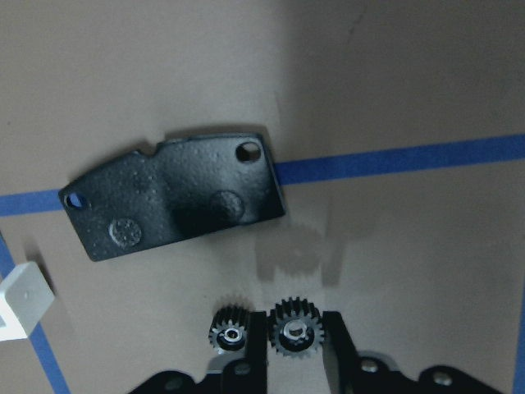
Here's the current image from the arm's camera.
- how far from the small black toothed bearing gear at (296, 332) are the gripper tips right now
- Roughly 0.8 cm
